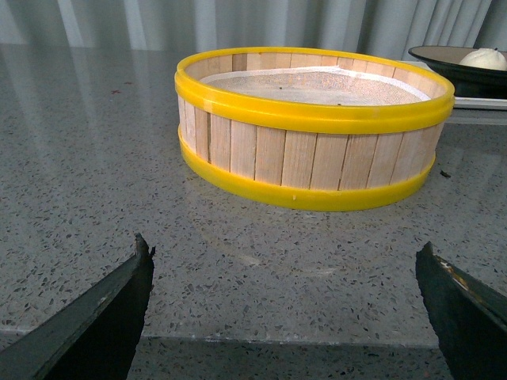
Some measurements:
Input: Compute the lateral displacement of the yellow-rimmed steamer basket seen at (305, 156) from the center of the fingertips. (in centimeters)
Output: 2 centimeters to the right
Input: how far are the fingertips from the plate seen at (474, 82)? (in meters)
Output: around 0.41 meters
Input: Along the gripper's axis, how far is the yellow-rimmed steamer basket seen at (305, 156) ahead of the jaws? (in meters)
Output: around 0.09 meters
